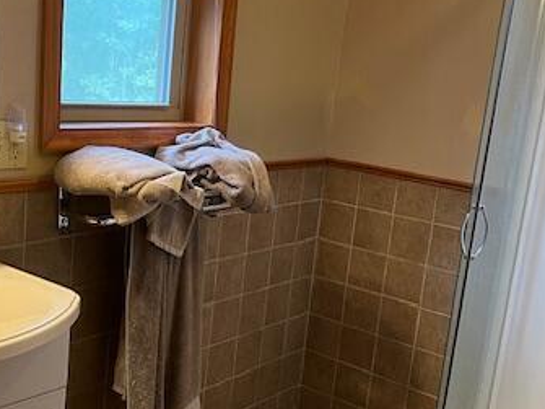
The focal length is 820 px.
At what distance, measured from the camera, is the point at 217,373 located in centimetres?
274

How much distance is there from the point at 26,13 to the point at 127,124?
0.47 metres

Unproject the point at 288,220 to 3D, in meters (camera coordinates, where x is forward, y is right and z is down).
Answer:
(2.91, 0.06, 0.06)

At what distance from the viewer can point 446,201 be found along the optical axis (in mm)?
2777

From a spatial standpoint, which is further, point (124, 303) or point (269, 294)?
point (269, 294)

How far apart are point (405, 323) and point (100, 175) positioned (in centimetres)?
142

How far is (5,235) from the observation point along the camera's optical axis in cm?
192

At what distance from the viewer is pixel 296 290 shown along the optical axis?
305cm

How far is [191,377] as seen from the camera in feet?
7.36

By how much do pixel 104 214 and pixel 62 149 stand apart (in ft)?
0.66

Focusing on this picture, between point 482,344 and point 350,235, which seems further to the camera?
point 350,235

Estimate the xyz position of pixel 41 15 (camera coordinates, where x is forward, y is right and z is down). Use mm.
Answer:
(1919, -544, -443)

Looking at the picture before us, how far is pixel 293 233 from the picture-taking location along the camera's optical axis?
116 inches

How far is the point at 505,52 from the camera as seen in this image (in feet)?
7.45

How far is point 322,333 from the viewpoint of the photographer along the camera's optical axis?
10.2ft

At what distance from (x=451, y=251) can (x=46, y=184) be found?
4.64ft

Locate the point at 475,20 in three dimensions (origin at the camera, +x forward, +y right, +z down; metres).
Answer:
(2.69, 0.65, -0.58)

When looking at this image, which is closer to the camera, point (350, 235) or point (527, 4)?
point (527, 4)

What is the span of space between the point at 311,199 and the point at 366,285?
1.22ft

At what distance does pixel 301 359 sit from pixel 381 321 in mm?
389

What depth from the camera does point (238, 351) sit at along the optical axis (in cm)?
282
